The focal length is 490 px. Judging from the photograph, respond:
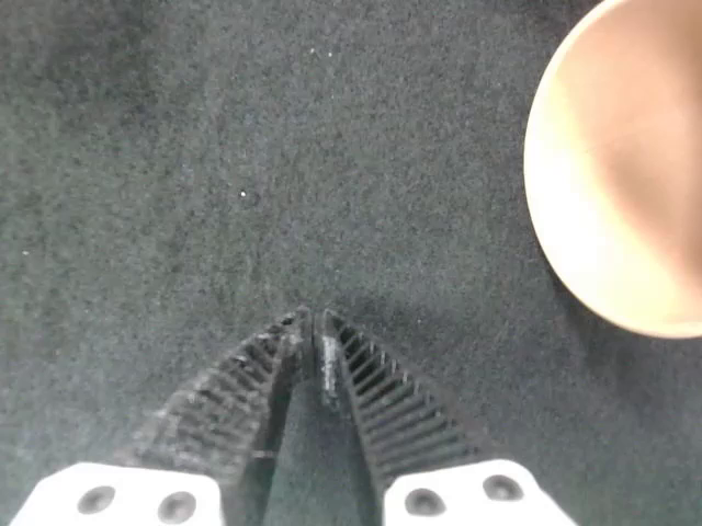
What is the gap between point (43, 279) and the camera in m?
0.141

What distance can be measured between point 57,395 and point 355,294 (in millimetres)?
89

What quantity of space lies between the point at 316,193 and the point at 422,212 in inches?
1.46

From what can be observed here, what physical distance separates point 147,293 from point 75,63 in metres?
0.078

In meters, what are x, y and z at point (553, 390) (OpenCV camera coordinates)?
(0.065, 0.043, 0.168)

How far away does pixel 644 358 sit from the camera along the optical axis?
17.5cm

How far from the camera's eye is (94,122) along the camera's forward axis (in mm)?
158

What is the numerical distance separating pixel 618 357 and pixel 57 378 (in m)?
0.179

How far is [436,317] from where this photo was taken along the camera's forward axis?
0.164 m

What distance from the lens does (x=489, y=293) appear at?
0.171 meters

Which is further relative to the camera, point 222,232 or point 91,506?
point 222,232

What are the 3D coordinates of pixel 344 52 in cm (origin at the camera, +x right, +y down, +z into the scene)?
(-0.6, -7.1, 16.6)

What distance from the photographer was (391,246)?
0.169 metres

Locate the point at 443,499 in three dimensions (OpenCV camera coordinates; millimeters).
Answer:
(12, 34, 72)

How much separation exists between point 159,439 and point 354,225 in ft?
0.321

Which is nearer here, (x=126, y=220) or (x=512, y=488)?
(x=512, y=488)

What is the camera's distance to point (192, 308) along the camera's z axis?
0.475 ft

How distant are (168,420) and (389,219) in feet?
0.330

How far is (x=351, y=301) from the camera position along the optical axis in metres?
0.155

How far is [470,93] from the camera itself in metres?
0.171

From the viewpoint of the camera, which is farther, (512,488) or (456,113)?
(456,113)
